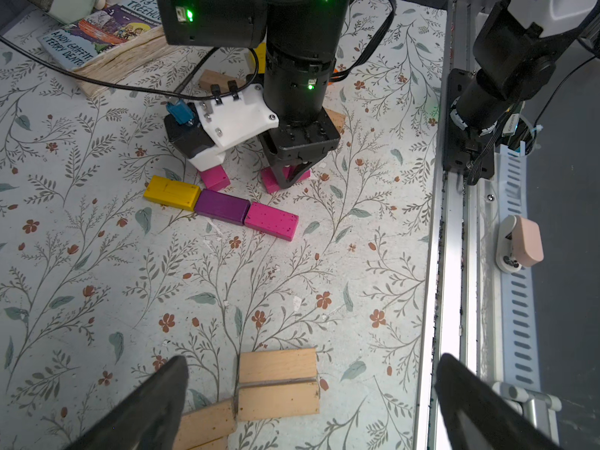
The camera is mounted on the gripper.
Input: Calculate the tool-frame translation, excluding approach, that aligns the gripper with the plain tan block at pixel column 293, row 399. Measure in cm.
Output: 1.5cm left / 15.6cm down
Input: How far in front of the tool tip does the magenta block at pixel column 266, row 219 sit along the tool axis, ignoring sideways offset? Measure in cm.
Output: 20.7cm
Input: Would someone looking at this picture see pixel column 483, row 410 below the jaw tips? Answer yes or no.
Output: yes
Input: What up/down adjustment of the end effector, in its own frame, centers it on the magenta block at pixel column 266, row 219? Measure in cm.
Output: 4.3cm down
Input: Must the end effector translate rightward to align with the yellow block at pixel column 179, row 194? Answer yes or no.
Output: no
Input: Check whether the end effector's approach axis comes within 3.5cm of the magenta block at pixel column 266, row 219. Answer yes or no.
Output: no
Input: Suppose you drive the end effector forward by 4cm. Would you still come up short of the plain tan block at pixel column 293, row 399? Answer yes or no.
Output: yes
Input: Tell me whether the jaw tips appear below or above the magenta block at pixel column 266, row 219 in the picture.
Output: below
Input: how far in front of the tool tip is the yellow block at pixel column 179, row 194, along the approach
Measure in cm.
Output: 22.4cm
